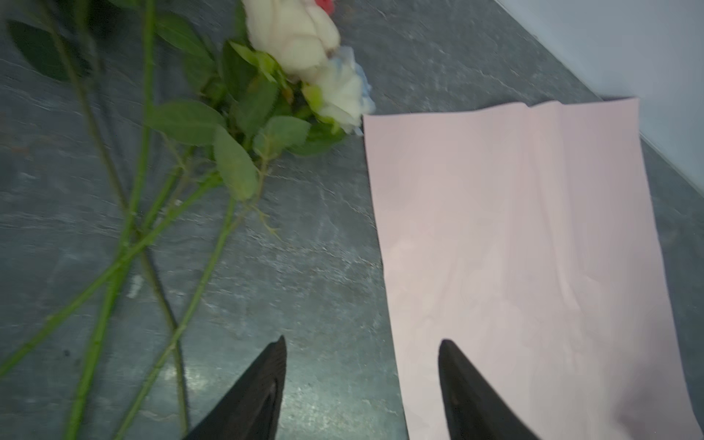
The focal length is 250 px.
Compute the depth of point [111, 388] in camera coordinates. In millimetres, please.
About 189 millimetres.
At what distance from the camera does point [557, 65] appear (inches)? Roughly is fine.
About 15 inches.
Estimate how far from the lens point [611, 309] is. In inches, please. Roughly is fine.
About 15 inches.
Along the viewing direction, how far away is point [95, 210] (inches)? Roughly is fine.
About 8 inches.
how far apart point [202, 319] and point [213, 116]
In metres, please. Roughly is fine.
About 0.16 metres.
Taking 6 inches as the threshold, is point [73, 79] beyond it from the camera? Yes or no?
Yes.
